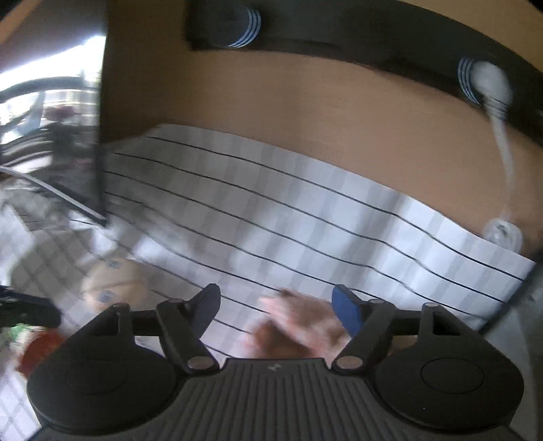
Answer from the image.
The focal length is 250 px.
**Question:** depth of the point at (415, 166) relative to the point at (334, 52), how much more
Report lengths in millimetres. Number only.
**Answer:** 36

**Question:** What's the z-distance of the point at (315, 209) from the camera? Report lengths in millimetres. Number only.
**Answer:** 289

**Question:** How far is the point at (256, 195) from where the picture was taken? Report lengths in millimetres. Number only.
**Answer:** 309

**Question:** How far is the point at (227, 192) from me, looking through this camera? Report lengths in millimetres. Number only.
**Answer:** 318

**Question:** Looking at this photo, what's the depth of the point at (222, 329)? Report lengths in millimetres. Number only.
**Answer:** 293

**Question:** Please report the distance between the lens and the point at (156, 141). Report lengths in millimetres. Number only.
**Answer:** 332

